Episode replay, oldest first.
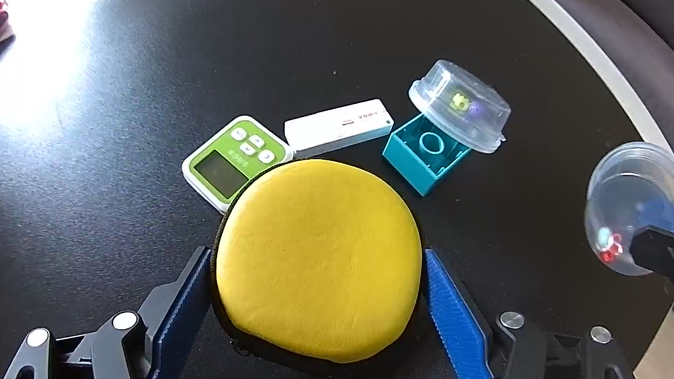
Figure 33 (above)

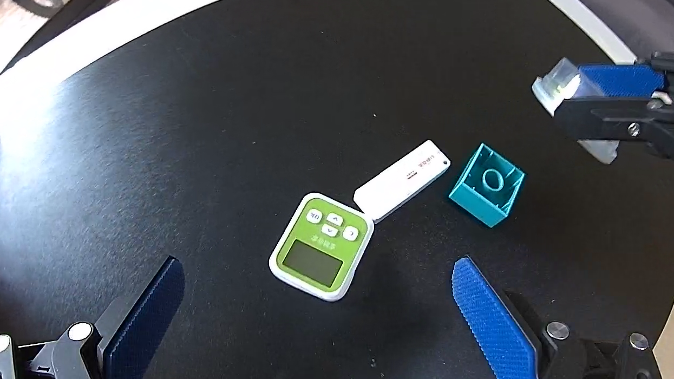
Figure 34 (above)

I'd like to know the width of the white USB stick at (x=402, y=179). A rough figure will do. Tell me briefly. Probably around 2 centimeters.
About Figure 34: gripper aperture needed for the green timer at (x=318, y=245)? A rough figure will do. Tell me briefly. Something like 4 centimeters.
